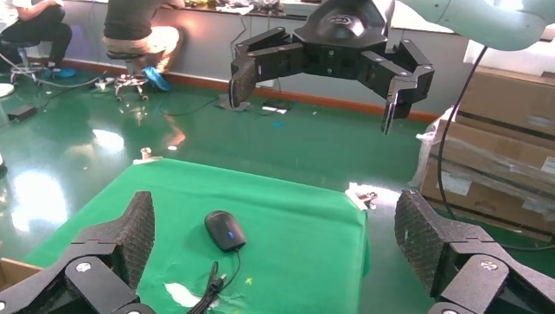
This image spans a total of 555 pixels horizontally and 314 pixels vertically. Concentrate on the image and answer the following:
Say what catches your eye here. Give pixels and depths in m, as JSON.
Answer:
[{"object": "mouse", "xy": [226, 231], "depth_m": 0.730}]

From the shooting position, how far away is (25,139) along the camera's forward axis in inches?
92.31

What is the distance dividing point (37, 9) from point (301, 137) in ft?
8.18

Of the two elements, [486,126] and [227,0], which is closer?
[486,126]

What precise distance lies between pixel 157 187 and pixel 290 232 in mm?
333

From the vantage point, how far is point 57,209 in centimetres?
176.4

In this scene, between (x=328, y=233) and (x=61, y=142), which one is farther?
(x=61, y=142)

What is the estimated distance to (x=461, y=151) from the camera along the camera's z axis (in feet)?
5.89

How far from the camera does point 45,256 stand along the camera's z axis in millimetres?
641

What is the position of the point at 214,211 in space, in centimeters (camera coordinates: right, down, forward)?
(-13.1, 11.4, 77.2)

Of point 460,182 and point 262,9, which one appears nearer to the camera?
point 460,182

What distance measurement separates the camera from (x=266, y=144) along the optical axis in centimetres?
252.6

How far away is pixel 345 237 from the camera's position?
771 mm

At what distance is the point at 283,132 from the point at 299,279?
2079 millimetres

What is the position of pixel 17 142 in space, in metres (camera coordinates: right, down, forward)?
(-1.670, -0.097, 2.307)

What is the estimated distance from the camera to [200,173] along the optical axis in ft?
3.06

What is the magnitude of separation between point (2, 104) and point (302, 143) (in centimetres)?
232.2

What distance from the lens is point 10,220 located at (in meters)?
1.67
